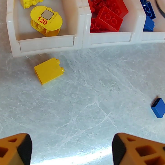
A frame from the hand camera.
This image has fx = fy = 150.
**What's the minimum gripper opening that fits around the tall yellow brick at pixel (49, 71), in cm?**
4.1 cm or so.

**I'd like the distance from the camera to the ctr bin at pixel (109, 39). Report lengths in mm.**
Roughly 269 mm.

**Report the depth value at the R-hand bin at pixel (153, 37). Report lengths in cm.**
I'd estimate 30.0 cm.

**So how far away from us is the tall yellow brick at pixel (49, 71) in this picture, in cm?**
The camera is 24.3 cm from the tall yellow brick at pixel (49, 71).

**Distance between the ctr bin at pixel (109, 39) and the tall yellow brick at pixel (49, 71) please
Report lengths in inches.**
It comes to 4.9 in.

